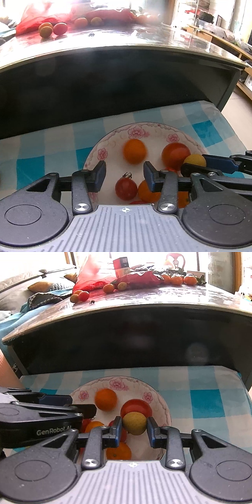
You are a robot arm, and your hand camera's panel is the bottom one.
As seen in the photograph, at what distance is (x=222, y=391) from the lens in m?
0.214

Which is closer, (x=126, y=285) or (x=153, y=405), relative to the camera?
(x=153, y=405)

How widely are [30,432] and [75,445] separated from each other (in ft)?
0.107

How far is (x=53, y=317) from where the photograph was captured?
24.6 cm

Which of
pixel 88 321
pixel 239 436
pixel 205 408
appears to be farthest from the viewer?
pixel 88 321

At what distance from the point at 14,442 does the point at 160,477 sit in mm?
87

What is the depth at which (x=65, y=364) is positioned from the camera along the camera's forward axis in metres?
0.325

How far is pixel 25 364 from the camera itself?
35.6 centimetres

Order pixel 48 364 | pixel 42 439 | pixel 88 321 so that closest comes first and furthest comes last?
pixel 42 439
pixel 88 321
pixel 48 364

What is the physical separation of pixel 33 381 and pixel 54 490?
399 mm

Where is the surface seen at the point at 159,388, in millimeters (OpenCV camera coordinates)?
(59, 18, 251)

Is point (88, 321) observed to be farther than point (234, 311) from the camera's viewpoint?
Yes

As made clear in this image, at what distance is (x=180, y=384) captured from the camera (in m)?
0.248

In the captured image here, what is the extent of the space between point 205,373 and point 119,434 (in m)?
0.218

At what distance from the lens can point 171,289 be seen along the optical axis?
0.287m

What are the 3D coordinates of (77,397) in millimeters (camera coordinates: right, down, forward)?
(-86, 33, 245)

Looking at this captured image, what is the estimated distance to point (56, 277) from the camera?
1.033 m

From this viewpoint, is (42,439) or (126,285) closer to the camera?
(42,439)

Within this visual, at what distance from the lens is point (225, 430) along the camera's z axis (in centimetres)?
16.7

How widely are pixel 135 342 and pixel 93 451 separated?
21.3 centimetres

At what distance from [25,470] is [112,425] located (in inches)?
3.18

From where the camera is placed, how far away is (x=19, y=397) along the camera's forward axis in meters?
0.136

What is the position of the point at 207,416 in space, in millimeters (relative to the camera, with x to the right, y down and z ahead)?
(126, 58, 192)
